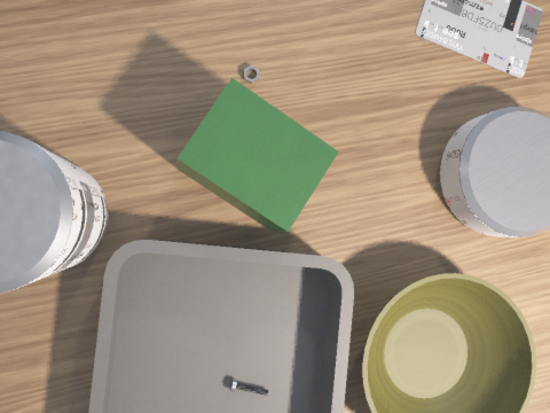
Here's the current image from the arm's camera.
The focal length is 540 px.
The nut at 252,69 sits 353 mm from the camera.
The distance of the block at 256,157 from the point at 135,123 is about 95 mm.
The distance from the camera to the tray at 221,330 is 345 mm.
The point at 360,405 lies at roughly 363 mm from the camera.
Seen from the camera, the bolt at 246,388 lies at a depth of 342 mm.
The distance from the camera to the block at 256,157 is 295 mm.
